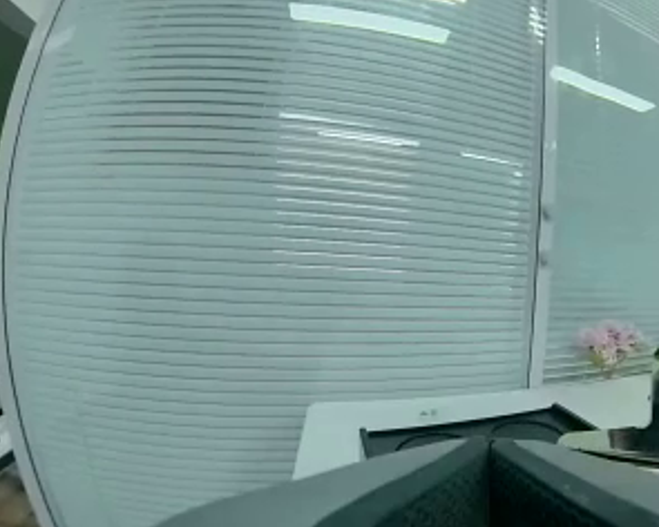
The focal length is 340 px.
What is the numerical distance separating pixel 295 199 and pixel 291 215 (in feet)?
0.091

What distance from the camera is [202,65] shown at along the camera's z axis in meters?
0.621

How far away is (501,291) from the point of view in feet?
1.894

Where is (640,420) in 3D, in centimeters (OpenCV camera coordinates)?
(47.6, 26.9, 35.1)

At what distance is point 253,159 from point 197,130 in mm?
120

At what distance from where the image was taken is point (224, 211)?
0.614 metres

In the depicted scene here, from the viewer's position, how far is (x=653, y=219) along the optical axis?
542 mm

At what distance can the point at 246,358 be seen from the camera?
611 mm

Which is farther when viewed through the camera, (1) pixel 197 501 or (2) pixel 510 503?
(1) pixel 197 501

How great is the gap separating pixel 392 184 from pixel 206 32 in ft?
1.545

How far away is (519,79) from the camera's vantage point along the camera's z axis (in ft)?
1.888

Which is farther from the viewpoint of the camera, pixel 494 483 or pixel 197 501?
pixel 197 501

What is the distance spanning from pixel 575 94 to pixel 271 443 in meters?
0.949

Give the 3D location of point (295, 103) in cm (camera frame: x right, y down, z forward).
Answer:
(-7.2, -28.1, 60.7)

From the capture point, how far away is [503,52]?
578mm

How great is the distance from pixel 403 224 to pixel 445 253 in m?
0.094

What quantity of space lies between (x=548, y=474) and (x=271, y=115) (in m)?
0.650

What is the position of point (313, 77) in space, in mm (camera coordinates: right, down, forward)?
(-47, -336, 605)

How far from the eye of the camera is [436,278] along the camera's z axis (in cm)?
58.6

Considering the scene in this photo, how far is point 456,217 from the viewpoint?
58.4 cm
